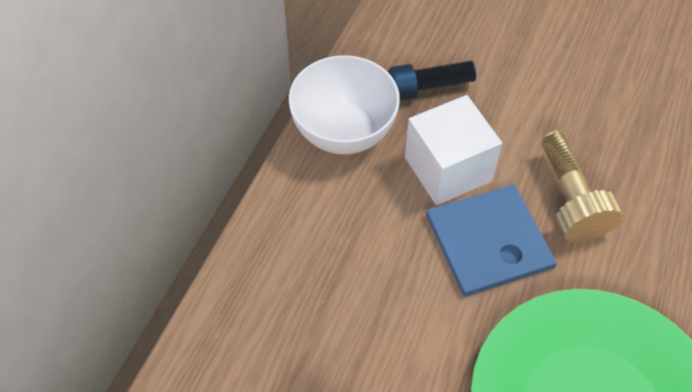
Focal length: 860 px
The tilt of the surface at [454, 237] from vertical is 90 deg.
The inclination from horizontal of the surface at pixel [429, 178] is 90 deg.
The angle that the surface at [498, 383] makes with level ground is 28 deg.
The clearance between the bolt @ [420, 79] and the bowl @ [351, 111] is 1.0 centimeters.
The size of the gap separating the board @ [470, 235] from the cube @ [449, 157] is 0.6 centimeters.
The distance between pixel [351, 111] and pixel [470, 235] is 15.9 centimeters.
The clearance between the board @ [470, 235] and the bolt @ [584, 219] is 1.4 centimeters.
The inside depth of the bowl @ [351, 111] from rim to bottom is 4.0 centimeters.
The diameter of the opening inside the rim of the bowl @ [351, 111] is 8.8 centimeters.
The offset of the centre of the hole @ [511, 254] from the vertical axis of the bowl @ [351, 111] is 18.3 centimeters.
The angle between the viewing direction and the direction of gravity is 32 deg.
